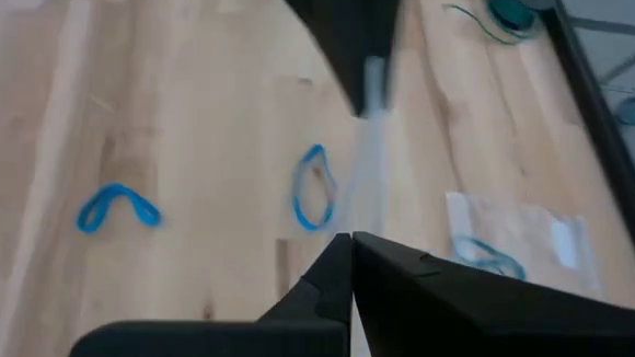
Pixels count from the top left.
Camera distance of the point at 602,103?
0.401m

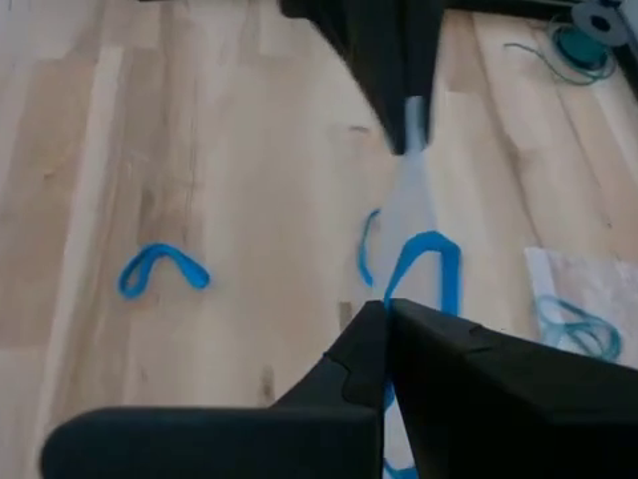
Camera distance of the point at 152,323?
0.276m

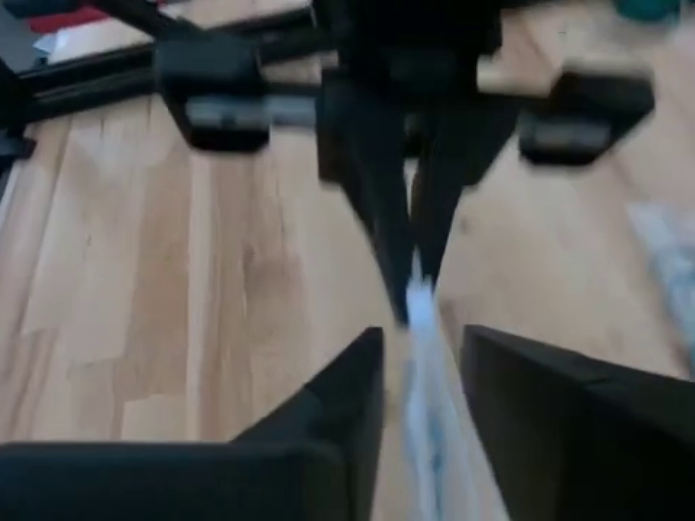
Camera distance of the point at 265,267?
0.365m

